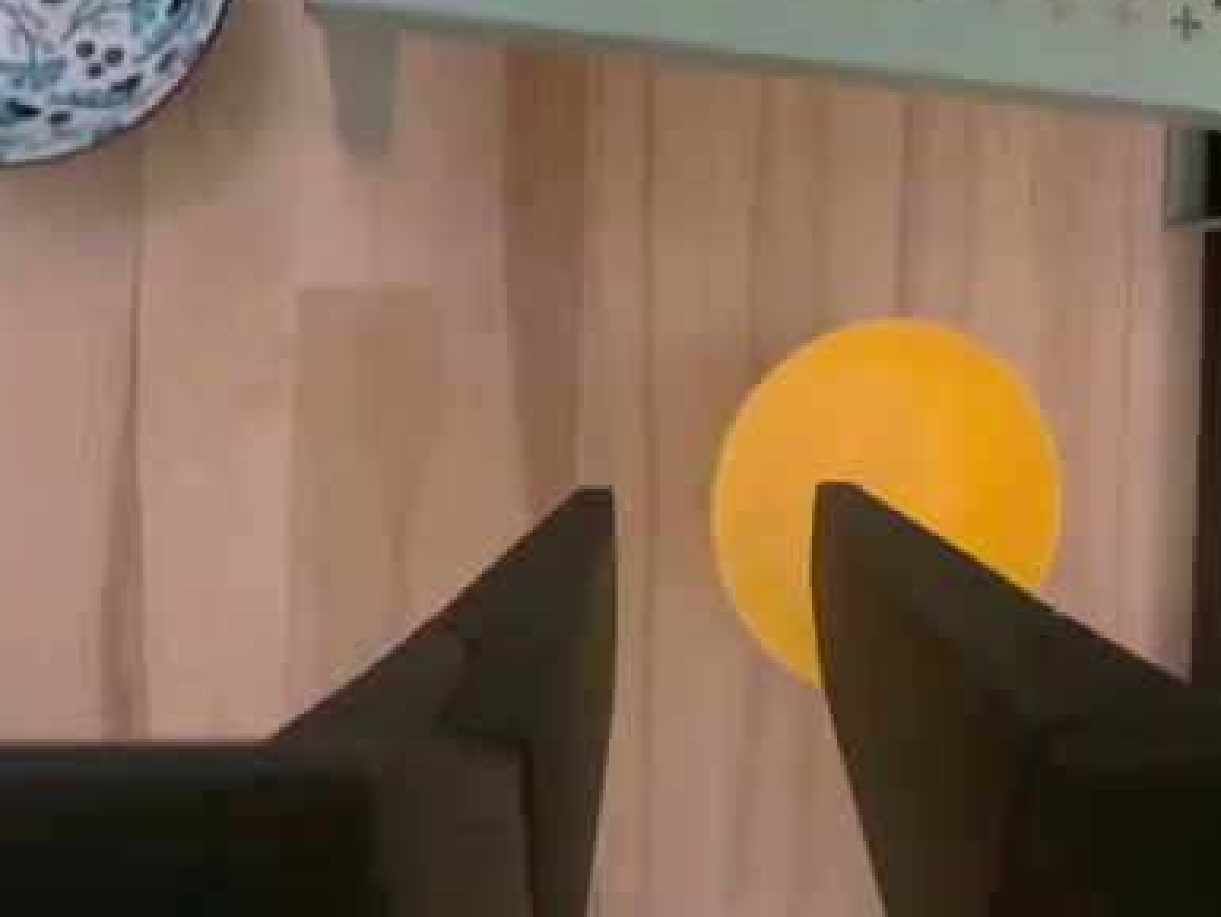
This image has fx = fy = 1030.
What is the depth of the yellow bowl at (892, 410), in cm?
34.2
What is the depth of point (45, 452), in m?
0.312
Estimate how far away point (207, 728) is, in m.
0.323
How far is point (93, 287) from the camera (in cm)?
31.5
